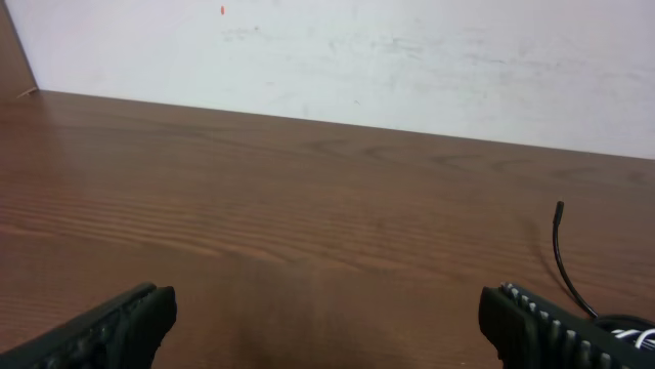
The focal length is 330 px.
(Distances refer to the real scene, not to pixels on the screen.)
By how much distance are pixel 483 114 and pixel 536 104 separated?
0.090 metres

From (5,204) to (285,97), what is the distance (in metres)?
0.399

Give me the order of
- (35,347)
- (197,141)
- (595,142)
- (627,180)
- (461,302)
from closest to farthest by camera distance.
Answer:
(35,347) < (461,302) < (197,141) < (627,180) < (595,142)

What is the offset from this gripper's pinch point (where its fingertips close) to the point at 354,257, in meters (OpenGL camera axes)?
(0.025, -0.039, -0.238)

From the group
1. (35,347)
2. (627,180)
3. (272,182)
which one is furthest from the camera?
(627,180)

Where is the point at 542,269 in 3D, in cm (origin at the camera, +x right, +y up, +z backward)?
(22.3, -8.8, -34.6)

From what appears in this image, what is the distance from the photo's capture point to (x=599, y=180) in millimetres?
529

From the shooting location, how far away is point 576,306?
307mm

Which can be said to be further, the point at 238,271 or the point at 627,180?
the point at 627,180

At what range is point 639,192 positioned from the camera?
510 millimetres

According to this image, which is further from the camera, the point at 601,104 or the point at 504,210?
the point at 601,104

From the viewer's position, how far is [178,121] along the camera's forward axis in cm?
55.3

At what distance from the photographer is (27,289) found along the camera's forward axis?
0.266 m

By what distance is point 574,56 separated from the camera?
534 millimetres

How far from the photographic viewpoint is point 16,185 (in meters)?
0.374

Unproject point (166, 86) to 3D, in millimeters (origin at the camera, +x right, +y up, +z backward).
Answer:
(-294, 176, -592)

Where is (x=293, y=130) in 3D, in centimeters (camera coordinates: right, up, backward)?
(-6.3, 9.2, -56.7)

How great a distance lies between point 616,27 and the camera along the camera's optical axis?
50.9cm

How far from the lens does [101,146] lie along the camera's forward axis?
46.2 cm

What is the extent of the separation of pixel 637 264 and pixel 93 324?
49.5 centimetres

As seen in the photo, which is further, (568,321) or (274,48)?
(274,48)

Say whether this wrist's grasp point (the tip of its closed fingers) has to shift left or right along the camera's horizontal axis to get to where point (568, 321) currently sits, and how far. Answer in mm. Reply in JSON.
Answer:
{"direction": "right", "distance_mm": 51}

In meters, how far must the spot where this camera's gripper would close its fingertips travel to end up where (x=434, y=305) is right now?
0.231

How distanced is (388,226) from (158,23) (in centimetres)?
49.1

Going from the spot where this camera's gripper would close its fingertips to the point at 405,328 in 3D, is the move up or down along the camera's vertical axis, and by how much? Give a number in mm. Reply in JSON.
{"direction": "down", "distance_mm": 84}

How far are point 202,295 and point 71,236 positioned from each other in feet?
0.508

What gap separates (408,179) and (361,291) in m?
0.217
